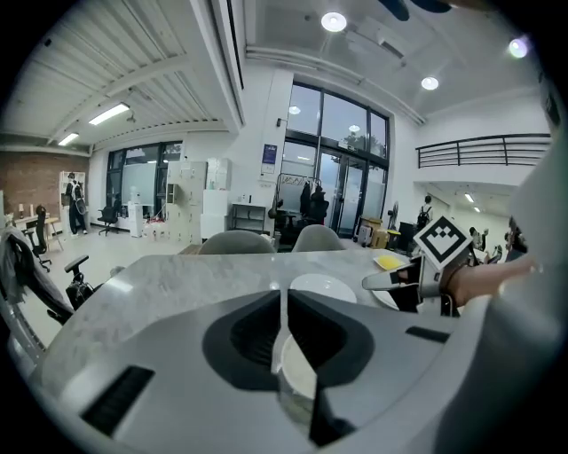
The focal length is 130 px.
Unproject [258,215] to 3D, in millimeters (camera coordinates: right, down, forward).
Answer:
(-582, -219, 2950)

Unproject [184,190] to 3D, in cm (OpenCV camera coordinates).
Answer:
(-206.0, -72.9, 231.9)

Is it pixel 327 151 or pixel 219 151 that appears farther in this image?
pixel 327 151

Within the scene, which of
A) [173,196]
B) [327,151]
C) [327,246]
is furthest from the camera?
[327,151]

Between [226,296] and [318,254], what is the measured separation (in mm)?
385

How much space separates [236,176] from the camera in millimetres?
2807

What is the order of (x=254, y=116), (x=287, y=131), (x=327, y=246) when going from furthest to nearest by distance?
(x=287, y=131)
(x=254, y=116)
(x=327, y=246)

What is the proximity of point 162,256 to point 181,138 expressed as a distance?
3717 millimetres

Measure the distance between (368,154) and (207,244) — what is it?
4.783 metres

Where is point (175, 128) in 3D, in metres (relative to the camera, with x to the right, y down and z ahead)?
(-2.631, -2.354, 2.239)

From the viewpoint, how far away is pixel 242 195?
2.881 metres

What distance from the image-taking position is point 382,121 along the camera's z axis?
11.275ft

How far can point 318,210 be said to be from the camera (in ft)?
7.323

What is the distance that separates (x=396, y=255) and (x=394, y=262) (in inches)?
12.08

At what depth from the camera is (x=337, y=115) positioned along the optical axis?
10.416 feet

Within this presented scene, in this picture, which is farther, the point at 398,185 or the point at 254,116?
the point at 398,185

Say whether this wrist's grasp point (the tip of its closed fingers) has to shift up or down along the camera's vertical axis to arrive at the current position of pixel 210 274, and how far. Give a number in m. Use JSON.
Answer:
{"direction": "down", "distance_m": 0.074}

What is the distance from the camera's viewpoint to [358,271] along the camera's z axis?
416mm

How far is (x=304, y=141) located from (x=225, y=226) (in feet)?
9.411

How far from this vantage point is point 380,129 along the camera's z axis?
3476 mm

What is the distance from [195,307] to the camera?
0.202m

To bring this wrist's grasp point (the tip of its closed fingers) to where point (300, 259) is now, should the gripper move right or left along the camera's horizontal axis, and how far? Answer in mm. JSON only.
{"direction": "right", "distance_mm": 49}

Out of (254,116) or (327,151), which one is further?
(327,151)

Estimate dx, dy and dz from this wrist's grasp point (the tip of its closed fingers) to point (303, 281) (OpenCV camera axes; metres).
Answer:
(0.039, 0.090, 0.216)

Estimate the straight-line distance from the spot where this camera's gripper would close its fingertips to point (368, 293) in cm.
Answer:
31.5

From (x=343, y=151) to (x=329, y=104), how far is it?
1563 mm

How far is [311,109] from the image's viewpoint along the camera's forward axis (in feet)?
9.877
